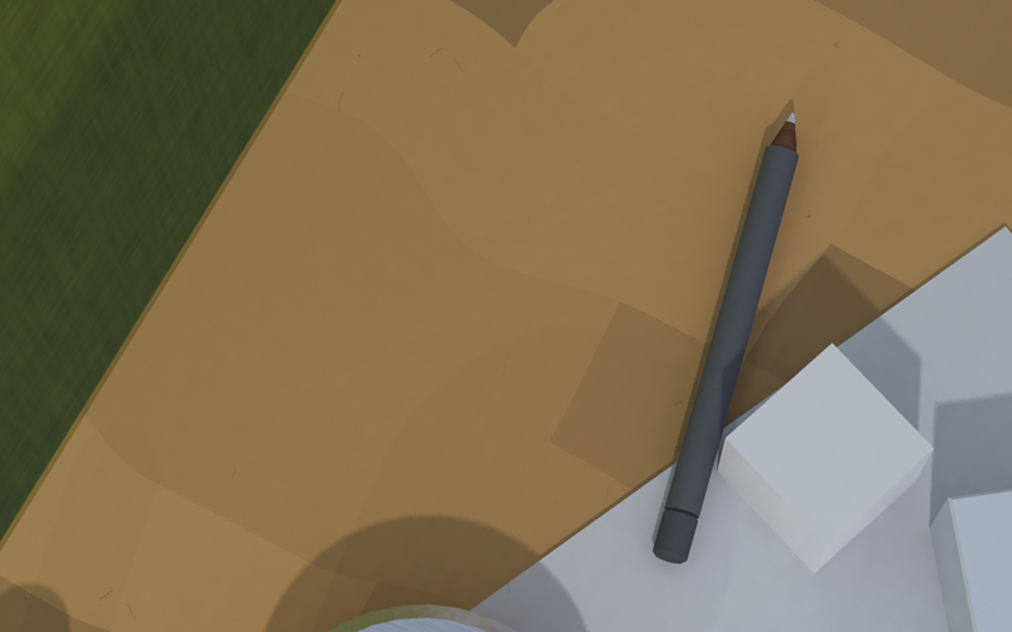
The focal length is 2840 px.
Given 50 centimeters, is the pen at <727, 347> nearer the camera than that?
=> no
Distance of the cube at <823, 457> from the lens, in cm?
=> 69.1 centimeters
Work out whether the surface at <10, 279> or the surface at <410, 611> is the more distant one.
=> the surface at <10, 279>
